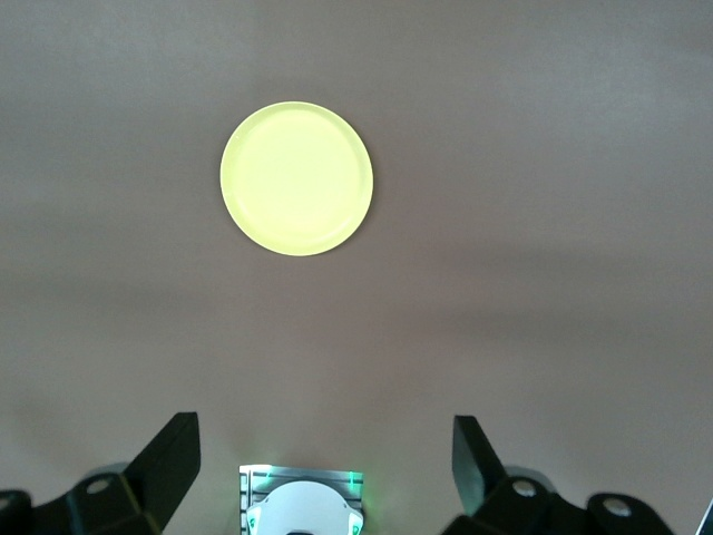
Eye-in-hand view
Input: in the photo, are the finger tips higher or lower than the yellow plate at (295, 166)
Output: lower
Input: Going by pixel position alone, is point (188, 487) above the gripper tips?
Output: no
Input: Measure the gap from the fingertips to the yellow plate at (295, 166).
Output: 41.6 cm
